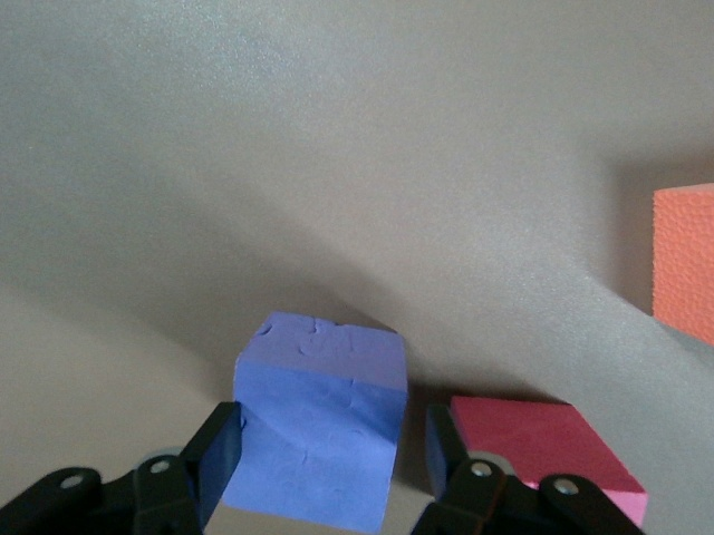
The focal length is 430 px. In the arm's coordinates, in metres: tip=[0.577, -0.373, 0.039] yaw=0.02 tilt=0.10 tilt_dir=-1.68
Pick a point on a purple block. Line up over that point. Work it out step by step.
Purple block: at (318, 417)
Where the gripper would land: (333, 435)
Error right in the picture ≈ -0.004 m
Error up in the picture ≈ 0.013 m
Picture right, in the arm's axes = (cos(yaw), sin(yaw)) = (cos(0.02), sin(0.02)) = (1.000, 0.020)
Picture up, in the arm's axes = (-sin(yaw), cos(yaw)) = (-0.020, 1.000)
Move = error right · picture right + error up · picture up = -0.004 · (1.000, 0.020) + 0.013 · (-0.020, 1.000) = (-0.004, 0.013) m
New position = tip + move = (0.577, -0.373) + (-0.004, 0.013) = (0.573, -0.360) m
Length of the move = √((-0.004)² + 0.013²) = 0.014 m
Lined up already (within 0.02 m)? 0.014 < 0.02, so yes
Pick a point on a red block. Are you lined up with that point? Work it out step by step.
Red block: at (547, 440)
Where the gripper would land: (333, 435)
Error right in the picture ≈ 0.087 m
Error up in the picture ≈ -0.011 m
Picture right, in the arm's axes = (cos(yaw), sin(yaw)) = (cos(0.02), sin(0.02)) = (1.000, 0.020)
Picture up, in the arm's axes = (-sin(yaw), cos(yaw)) = (-0.020, 1.000)
Move = error right · picture right + error up · picture up = 0.087 · (1.000, 0.020) + (-0.011) · (-0.020, 1.000) = (0.087, -0.009) m
New position = tip + move = (0.577, -0.373) + (0.087, -0.009) = (0.664, -0.382) m
Length of the move = √(0.087² + (-0.009)²) = 0.087 m
Lined up (within 0.02 m)? 0.087 ≥ 0.02, so no
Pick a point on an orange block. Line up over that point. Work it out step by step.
Orange block: at (682, 262)
Where the gripper would land: (333, 435)
Error right in the picture ≈ 0.142 m
Error up in the picture ≈ 0.060 m
Picture right, in the arm's axes = (cos(yaw), sin(yaw)) = (cos(0.02), sin(0.02)) = (1.000, 0.020)
Picture up, in the arm's axes = (-sin(yaw), cos(yaw)) = (-0.020, 1.000)
Move = error right · picture right + error up · picture up = 0.142 · (1.000, 0.020) + 0.060 · (-0.020, 1.000) = (0.141, 0.063) m
New position = tip + move = (0.577, -0.373) + (0.141, 0.063) = (0.718, -0.310) m
Length of the move = √(0.141² + 0.063²) = 0.154 m
Lined up already (within 0.02 m)? 0.154 ≥ 0.02, so no
